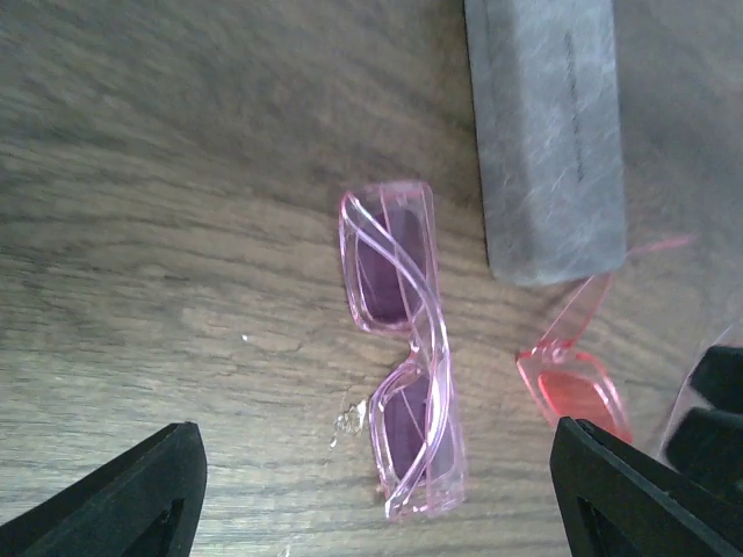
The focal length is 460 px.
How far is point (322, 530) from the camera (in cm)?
19.0
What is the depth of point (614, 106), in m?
0.219
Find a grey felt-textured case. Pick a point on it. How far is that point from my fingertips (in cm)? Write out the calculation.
Where the fingertips would meet: pixel (379, 448), depth ≈ 9.5 cm
Grey felt-textured case: pixel (542, 63), depth ≈ 19.5 cm
Ahead = object depth − fingertip depth = 19.5 − 9.5 = 10.0 cm
Right of the fingertips ≈ 7.1 cm
Down from the fingertips ≈ -13.0 cm
Total distance = √(ahead² + right² + down²) = √(10.0² + 7.1² + (-13.0)²) = 17.9 cm
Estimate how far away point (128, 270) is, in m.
0.153
